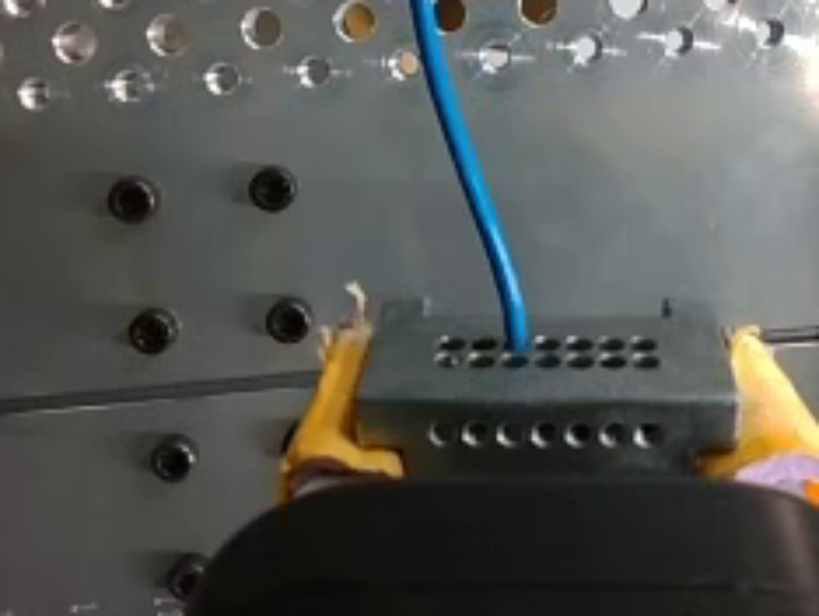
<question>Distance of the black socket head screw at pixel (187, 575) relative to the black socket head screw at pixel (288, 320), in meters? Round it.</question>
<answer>about 0.07 meters</answer>
